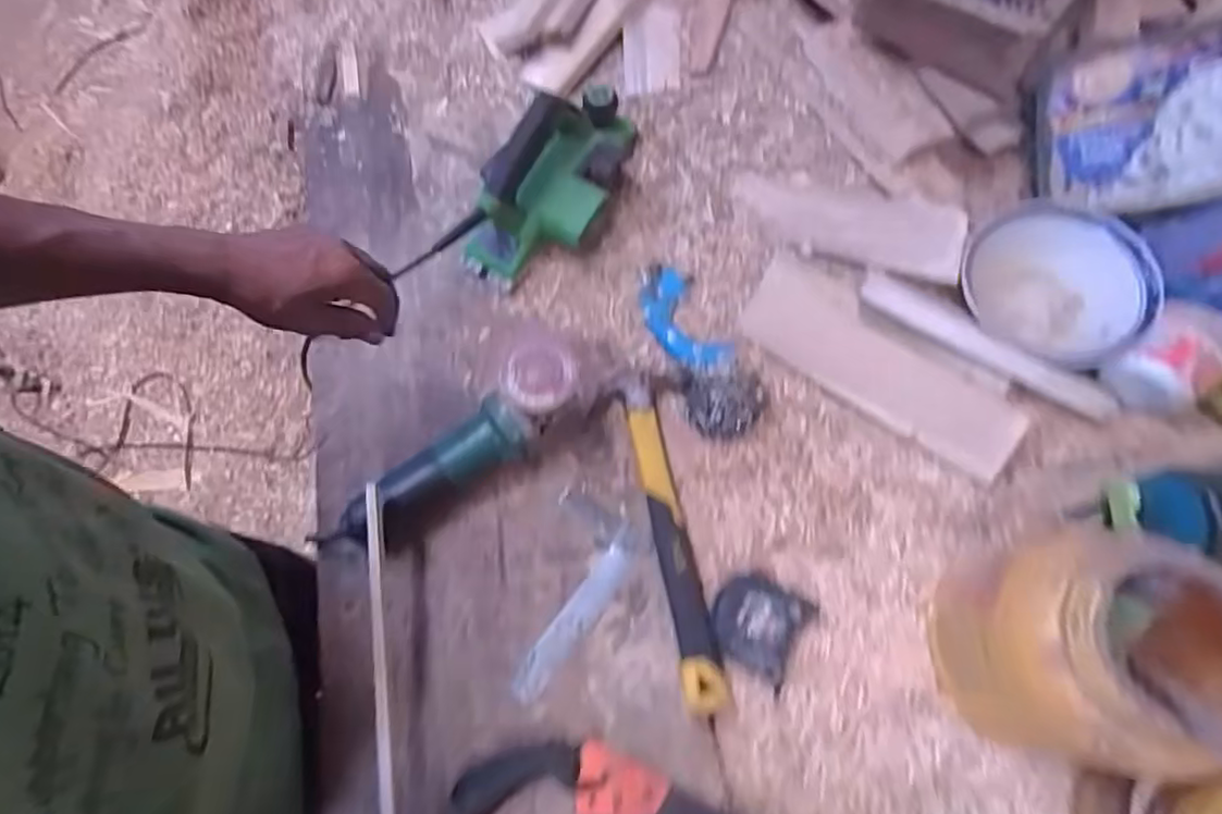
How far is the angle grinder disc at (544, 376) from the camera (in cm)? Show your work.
Edges: (499, 380), (579, 380)
True size ~ 7.4 cm
Size in the image = 579 - 499 = 80 px
Focal length ~ 680 px
Depth = focal length * true size / size in the image = 680 * 7.4 / 80 = 62.9 cm
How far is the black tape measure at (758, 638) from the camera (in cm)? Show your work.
Edges: (713, 599), (795, 646)
True size ~ 8.8 cm
Size in the image = sqrt((795 - 713)**2 + (646 - 599)**2) = 95 px
Depth = focal length * true size / size in the image = 680 * 8.8 / 95 = 63.0 cm
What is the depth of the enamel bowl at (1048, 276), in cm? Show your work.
Edges: (959, 285), (1163, 285)
True size ~ 20.5 cm
Size in the image = 1163 - 959 = 204 px
Depth = focal length * true size / size in the image = 680 * 20.5 / 204 = 68.3 cm
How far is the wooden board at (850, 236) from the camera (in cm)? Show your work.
Edges: (733, 194), (965, 248)
True size ~ 26.2 cm
Size in the image = sqrt((965 - 733)**2 + (248 - 194)**2) = 238 px
Depth = focal length * true size / size in the image = 680 * 26.2 / 238 = 74.9 cm
